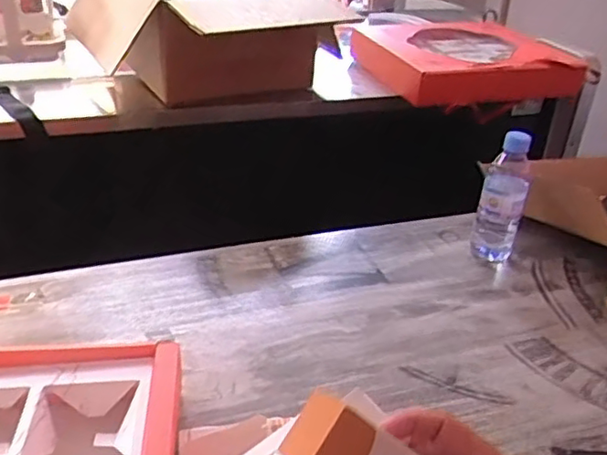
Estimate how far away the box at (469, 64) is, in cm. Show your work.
Opposite edges: (359, 64), (587, 64)
Actual size ≈ 47.7 cm
Apparent size = 587 - 359 = 228 px
Focal length ≈ 630 px
Distance from the camera = focal length × actual size / apparent size = 630 × 47.7 / 228 = 131.8 cm
